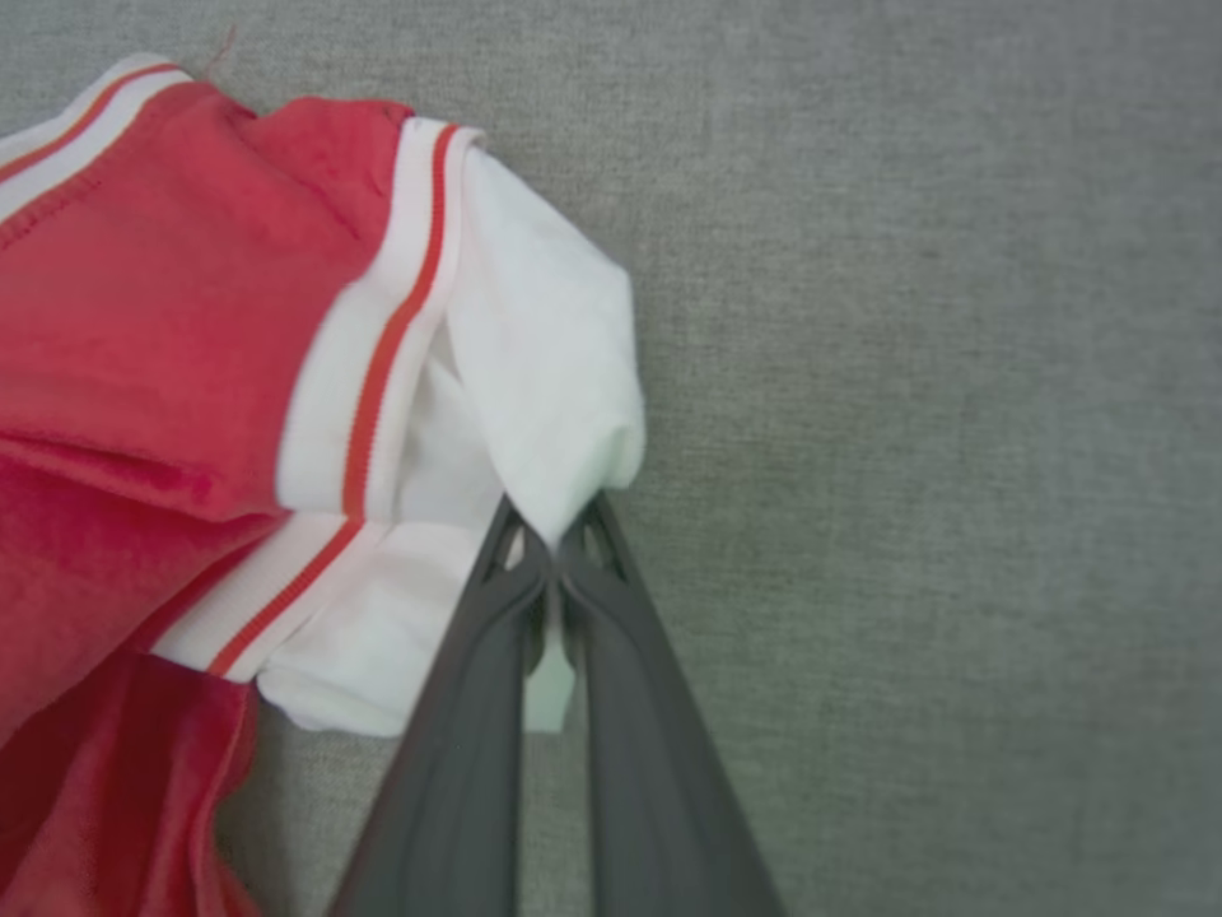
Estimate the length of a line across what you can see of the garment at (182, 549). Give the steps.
Real size ~ 17.7 cm
Edges: (154, 58), (200, 856)
Apparent size = sqrt((200 - 154)**2 + (856 - 58)**2) = 799 px
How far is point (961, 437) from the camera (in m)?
0.12
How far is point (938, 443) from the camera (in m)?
0.12
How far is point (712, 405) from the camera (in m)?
0.13
